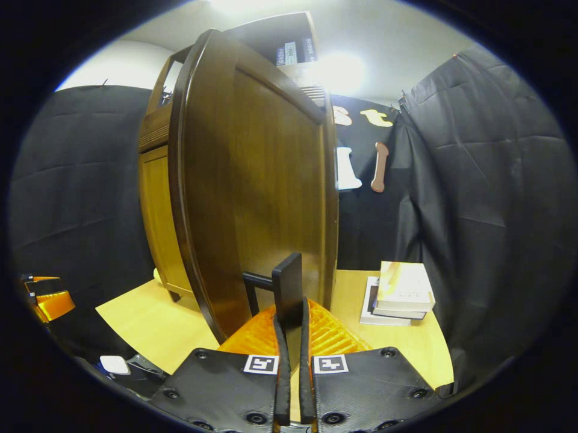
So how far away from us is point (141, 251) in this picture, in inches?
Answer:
39.1
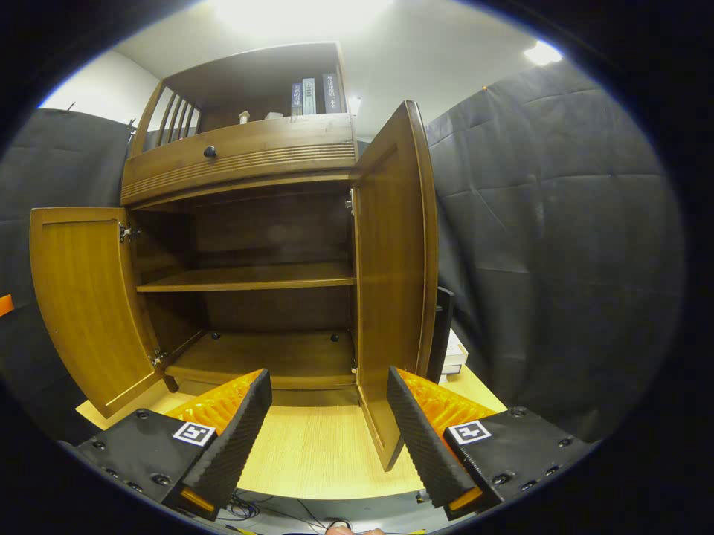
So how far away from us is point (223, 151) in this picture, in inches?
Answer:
14.5
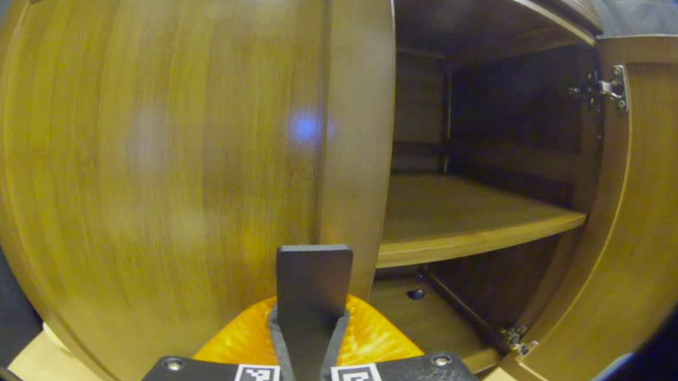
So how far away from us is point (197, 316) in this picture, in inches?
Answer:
4.3
